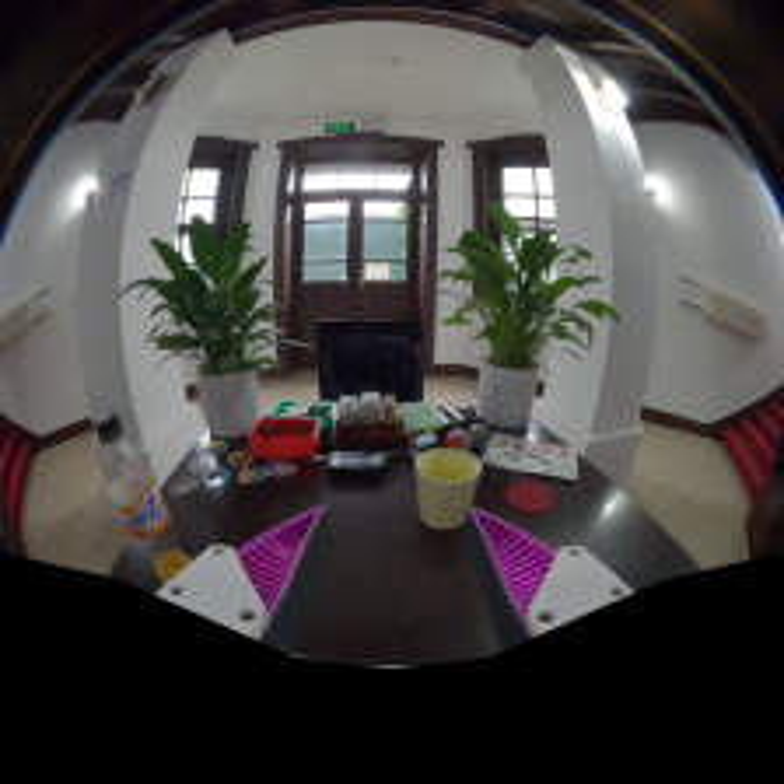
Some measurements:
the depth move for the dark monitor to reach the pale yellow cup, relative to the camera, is closer
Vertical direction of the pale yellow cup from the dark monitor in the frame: down
